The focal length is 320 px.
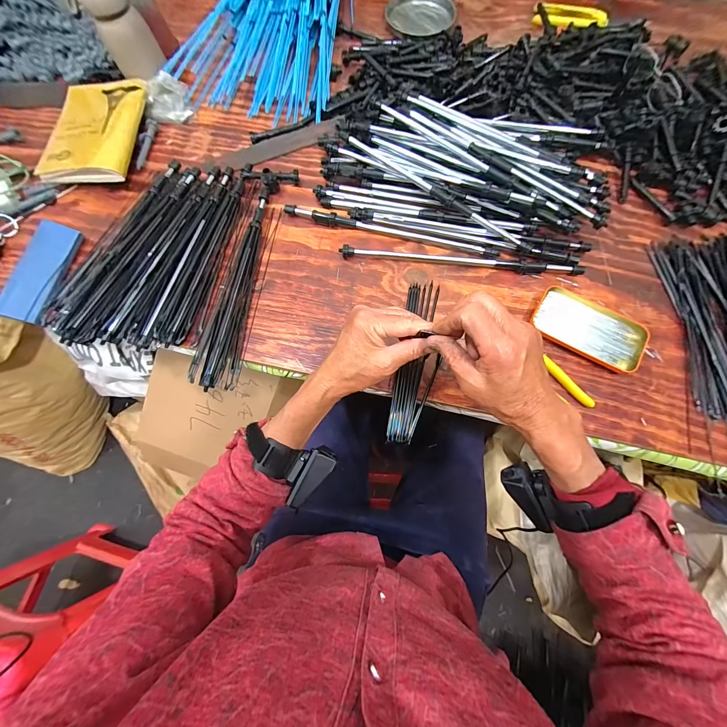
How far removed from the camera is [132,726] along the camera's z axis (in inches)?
6.15

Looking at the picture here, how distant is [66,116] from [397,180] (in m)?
0.560

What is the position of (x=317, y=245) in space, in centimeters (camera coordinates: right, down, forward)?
(-7.4, -18.8, 50.2)

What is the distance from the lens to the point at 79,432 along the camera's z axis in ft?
3.189

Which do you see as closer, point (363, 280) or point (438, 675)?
point (438, 675)

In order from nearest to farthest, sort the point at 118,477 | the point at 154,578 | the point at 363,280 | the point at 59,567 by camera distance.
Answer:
the point at 154,578, the point at 363,280, the point at 59,567, the point at 118,477

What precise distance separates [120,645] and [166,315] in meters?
0.371

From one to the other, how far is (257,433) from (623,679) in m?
0.362

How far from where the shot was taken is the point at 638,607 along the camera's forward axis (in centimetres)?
24.5

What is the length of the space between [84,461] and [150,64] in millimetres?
1149

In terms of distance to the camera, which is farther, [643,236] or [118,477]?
[118,477]

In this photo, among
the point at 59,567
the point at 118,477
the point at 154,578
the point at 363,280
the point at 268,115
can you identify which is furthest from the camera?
the point at 118,477

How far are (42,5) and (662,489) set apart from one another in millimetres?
1659

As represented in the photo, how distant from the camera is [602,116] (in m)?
0.497

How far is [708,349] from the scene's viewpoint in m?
0.424

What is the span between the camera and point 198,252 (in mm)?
486

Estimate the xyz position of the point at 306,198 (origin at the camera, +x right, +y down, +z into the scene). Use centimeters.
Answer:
(-9.5, -27.1, 51.9)

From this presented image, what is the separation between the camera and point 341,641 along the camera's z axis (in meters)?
0.234

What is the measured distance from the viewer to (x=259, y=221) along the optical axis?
502mm

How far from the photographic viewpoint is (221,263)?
492 millimetres

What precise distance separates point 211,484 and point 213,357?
0.186m

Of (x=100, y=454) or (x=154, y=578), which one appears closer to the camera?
(x=154, y=578)

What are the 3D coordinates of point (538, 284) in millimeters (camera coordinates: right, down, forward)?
(261, -118, 470)
